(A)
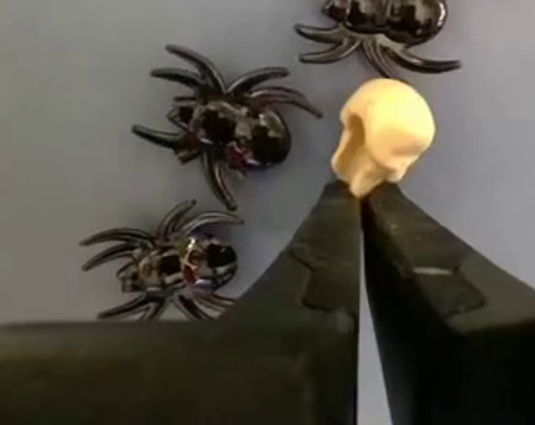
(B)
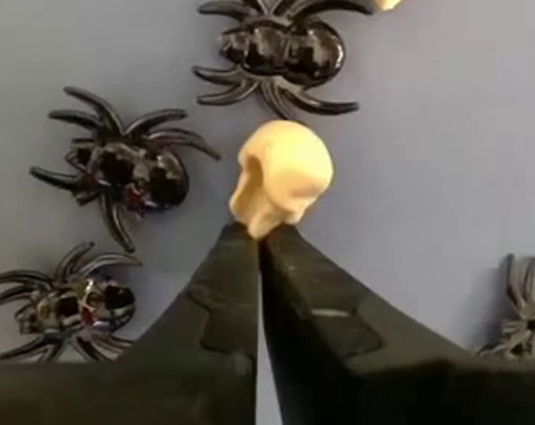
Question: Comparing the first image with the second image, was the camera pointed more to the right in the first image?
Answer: no

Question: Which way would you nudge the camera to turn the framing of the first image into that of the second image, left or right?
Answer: right

